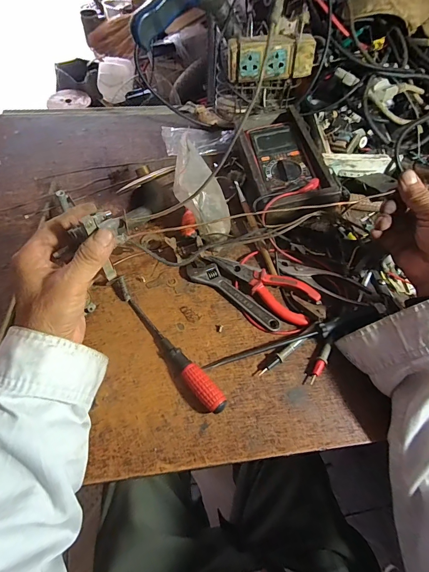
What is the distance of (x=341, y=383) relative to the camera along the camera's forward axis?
1.259ft

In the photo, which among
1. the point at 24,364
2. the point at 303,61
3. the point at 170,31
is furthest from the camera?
the point at 170,31

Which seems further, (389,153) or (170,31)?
(170,31)

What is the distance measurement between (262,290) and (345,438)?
0.620ft

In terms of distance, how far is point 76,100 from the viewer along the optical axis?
1732 mm

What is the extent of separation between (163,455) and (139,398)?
62 mm

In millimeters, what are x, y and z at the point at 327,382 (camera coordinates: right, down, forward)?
(131, 112, 379)

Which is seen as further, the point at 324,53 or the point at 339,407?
the point at 324,53

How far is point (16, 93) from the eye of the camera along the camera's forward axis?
6.727ft

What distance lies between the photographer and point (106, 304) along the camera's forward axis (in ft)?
1.34

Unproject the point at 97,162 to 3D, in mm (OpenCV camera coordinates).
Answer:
(-191, -202, 539)

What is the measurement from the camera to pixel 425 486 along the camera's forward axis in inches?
12.55

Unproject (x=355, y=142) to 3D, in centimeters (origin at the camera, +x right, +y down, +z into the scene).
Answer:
(23.0, -23.5, 53.7)

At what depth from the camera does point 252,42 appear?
0.50 metres

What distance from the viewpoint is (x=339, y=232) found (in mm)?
476

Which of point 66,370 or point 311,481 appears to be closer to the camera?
point 66,370

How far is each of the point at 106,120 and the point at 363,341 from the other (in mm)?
562

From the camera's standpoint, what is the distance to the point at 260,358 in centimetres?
38.8

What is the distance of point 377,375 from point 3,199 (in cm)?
55.1

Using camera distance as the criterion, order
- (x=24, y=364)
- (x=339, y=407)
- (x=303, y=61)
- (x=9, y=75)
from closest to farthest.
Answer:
(x=24, y=364) < (x=339, y=407) < (x=303, y=61) < (x=9, y=75)

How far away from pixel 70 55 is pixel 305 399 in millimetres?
2789

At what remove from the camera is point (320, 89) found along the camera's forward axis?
1.999 ft

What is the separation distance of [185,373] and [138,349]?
67mm
